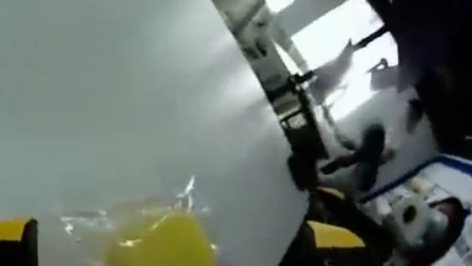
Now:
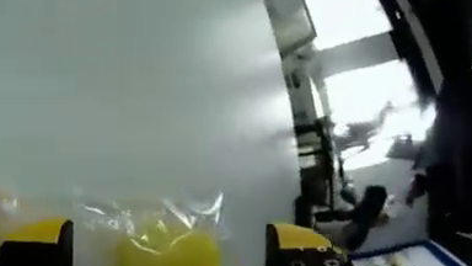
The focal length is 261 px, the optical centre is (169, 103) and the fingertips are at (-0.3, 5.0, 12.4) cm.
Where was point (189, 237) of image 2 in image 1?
[167, 219]
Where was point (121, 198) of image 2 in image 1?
[109, 204]
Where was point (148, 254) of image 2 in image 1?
[134, 240]
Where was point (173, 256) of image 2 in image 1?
[155, 239]
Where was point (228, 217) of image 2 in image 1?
[206, 195]
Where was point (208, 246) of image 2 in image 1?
[189, 222]
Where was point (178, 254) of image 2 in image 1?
[159, 236]
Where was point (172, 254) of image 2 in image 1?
[153, 237]
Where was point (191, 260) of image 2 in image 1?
[175, 237]
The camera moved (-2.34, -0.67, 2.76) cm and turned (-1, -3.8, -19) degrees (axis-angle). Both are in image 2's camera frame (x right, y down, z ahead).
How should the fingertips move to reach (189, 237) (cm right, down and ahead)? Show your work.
Same point in image 1: (167, 219)
Lens distortion: too large to triangulate
Estimated depth ≈ 14.8 cm
Right of the camera ≈ 1.3 cm
Down from the camera ≈ 8.3 cm
Offset = (right, down, depth) − fingertips = (1.3, 8.3, 14.8) − (-0.3, 5.0, 12.4) = (1.6, 3.3, 2.4) cm
Between the fingers? no
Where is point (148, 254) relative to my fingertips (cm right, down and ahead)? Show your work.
Same point in image 1: (134, 240)
Lens distortion: too large to triangulate
Estimated depth ≈ 13.0 cm
Right of the camera ≈ -1.2 cm
Down from the camera ≈ 8.5 cm
Offset = (right, down, depth) − fingertips = (-1.2, 8.5, 13.0) − (-0.3, 5.0, 12.4) = (-0.9, 3.5, 0.6) cm
Between the fingers? no
